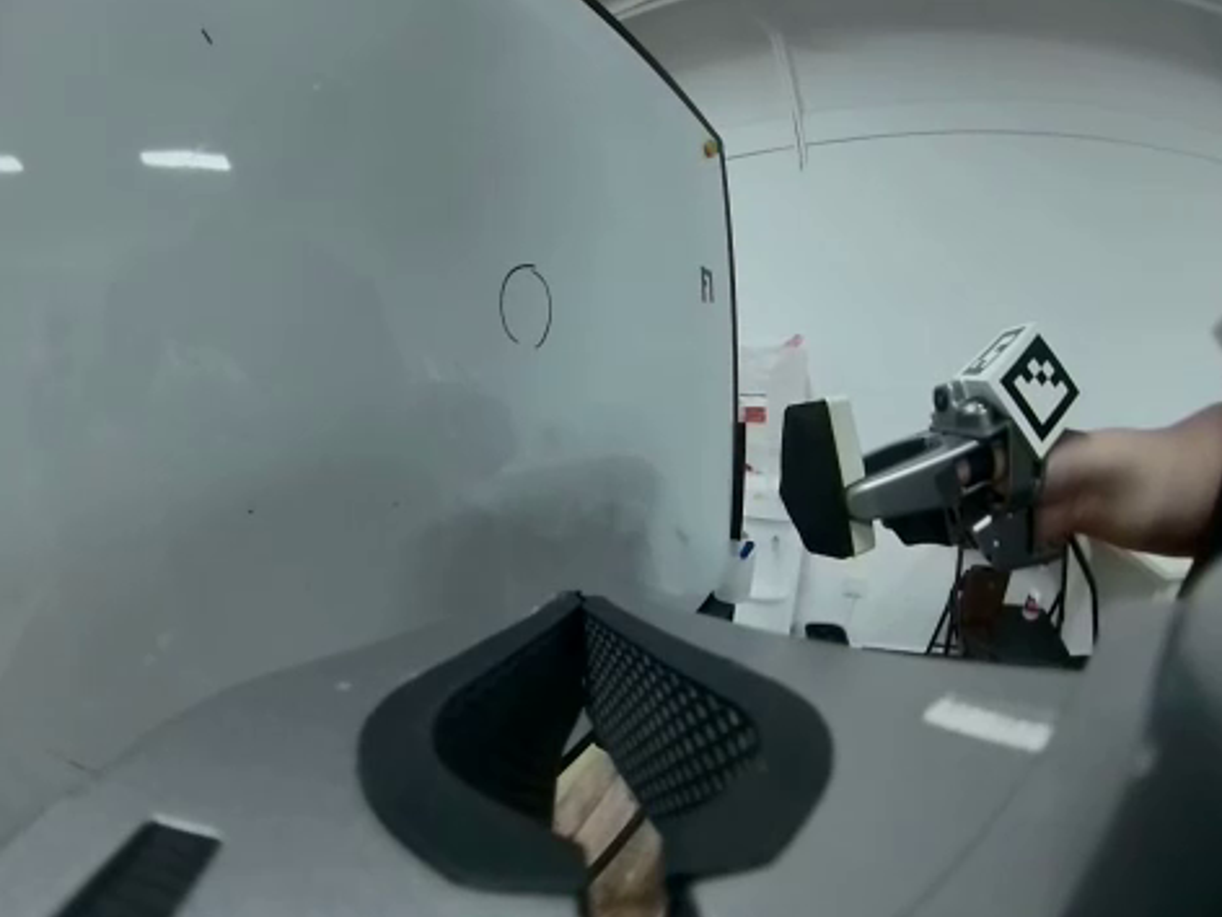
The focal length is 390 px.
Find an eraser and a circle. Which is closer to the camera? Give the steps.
Eraser: pixel (822, 480), depth ≈ 23.9 cm
Circle: pixel (524, 301), depth ≈ 30.5 cm
Comparison: 23.9 < 30.5
Answer: eraser
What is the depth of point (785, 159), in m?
1.36
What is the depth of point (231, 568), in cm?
15.3
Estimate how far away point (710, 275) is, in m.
0.62
